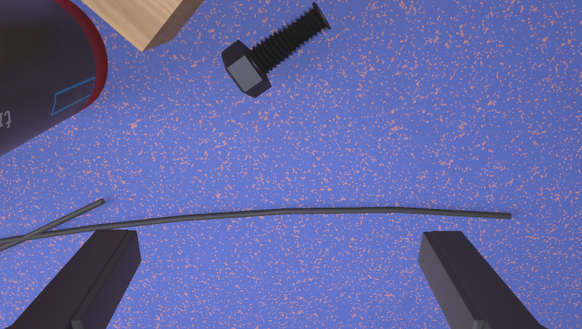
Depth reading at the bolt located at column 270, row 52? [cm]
Relative to the camera, the bolt located at column 270, row 52 sits at a depth of 19.2 centimetres.
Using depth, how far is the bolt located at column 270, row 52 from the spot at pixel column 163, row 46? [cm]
Straight-line distance, the bolt located at column 270, row 52 to the spot at pixel column 163, row 46: 6.1 centimetres.
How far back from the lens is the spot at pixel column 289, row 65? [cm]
In camera coordinates, the spot at pixel column 289, row 65 has a depth of 21.4 centimetres.
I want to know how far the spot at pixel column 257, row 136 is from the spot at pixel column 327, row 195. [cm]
Measured in 3D, the distance from the spot at pixel column 257, row 136 to the spot at pixel column 327, row 195 is 5.8 centimetres.
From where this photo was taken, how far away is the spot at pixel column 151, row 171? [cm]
The spot at pixel column 151, row 171 is at a depth of 23.9 centimetres.
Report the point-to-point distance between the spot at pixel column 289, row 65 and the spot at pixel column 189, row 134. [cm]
From the spot at pixel column 289, row 65 to the spot at pixel column 189, row 134 it is 7.0 centimetres.
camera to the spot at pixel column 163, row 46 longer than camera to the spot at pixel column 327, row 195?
No.
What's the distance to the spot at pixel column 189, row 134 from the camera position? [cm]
The camera sees the spot at pixel column 189, row 134 at a depth of 22.9 centimetres.
